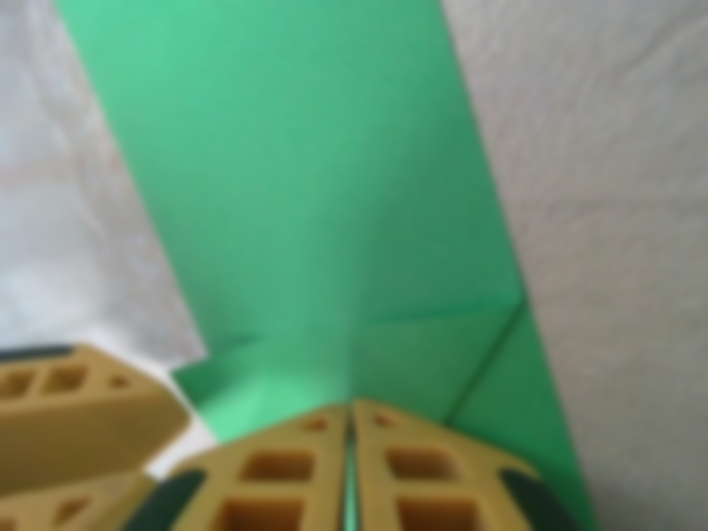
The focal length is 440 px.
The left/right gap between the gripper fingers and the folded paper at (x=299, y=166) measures 0.4 inches left.
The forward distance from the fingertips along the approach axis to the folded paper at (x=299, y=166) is 0.4 inches.
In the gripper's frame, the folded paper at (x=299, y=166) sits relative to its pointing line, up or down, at 2.1 inches up.
